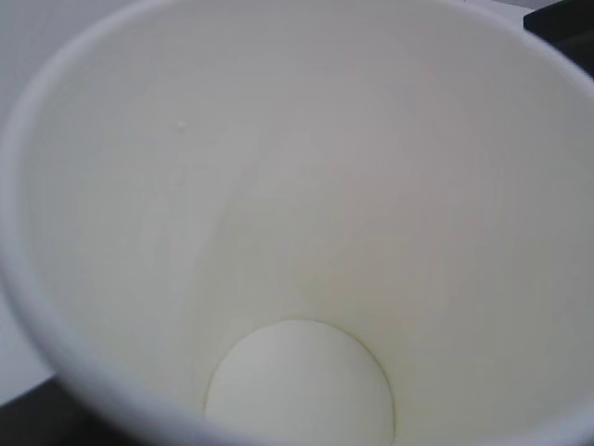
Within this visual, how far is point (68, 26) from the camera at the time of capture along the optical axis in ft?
1.197

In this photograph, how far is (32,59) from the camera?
36.0cm

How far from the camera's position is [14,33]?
13.48 inches

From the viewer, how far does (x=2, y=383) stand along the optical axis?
0.262 m
